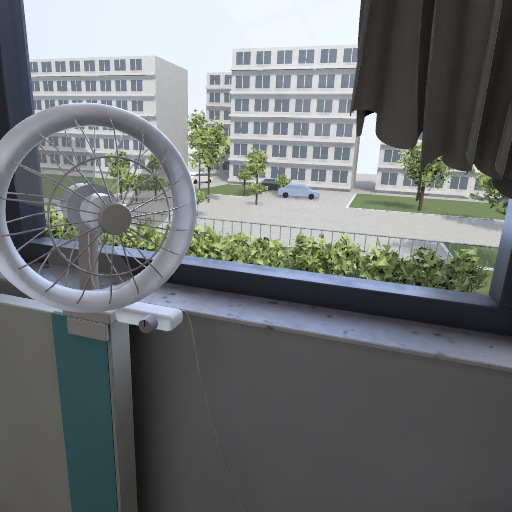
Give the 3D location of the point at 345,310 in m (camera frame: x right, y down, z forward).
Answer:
(0.131, 0.080, 0.559)

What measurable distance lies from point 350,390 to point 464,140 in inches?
12.62

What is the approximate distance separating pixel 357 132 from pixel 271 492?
51.2 centimetres

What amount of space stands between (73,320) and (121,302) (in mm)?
79

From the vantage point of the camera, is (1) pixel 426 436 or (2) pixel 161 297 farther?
(2) pixel 161 297

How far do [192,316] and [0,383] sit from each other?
0.971 ft

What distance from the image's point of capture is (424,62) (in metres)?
0.33

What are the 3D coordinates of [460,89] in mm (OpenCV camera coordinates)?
(168, -137, 315)

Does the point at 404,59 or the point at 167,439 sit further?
the point at 167,439

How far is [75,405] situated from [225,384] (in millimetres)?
197

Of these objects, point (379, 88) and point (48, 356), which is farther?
point (48, 356)

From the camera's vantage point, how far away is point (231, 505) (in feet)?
1.95

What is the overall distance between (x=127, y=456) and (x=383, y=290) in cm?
42.0

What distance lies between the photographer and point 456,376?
442mm

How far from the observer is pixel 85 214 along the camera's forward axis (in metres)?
0.39

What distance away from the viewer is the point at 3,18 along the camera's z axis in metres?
0.62

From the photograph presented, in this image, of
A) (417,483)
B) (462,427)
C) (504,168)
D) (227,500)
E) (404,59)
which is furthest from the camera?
(227,500)

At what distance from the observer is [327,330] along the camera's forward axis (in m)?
0.49

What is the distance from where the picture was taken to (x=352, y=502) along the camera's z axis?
52.5cm

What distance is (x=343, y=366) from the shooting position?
481mm

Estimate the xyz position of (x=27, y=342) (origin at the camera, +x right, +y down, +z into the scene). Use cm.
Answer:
(-30.6, 11.6, 51.1)

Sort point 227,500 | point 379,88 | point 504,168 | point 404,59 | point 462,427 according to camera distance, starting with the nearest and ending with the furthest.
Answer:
point 504,168, point 404,59, point 379,88, point 462,427, point 227,500

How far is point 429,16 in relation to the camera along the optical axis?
0.32m
